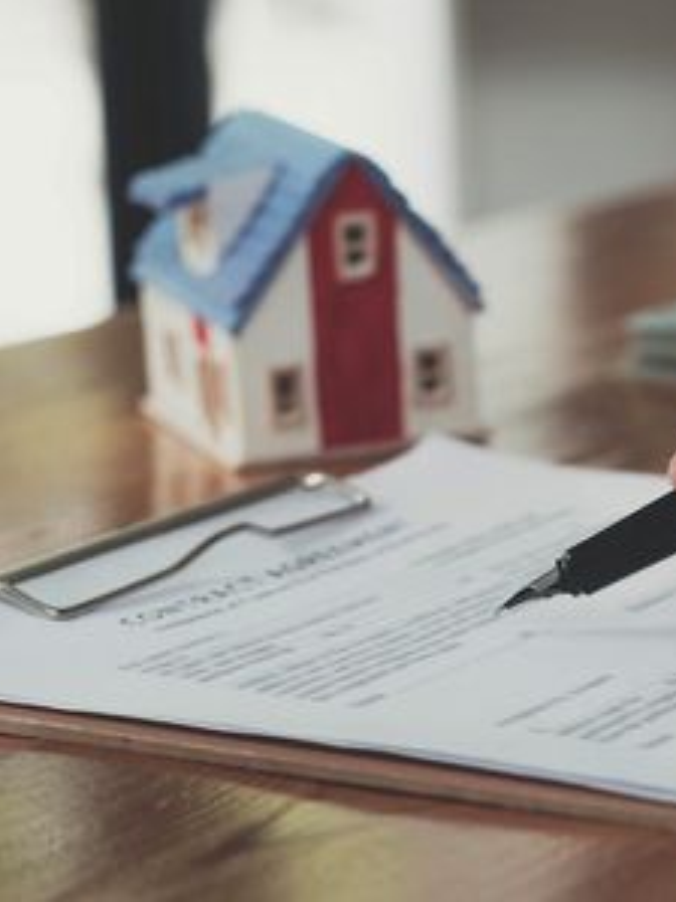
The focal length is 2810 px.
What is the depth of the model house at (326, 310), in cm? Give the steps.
Edge pixels: (256, 111), (256, 468)
Physical size: about 16.2 cm
Apparent size = 468 - 111 = 357 px
Distance from the camera = focal length * physical size / apparent size = 2810 * 16.2 / 357 = 127.5 cm
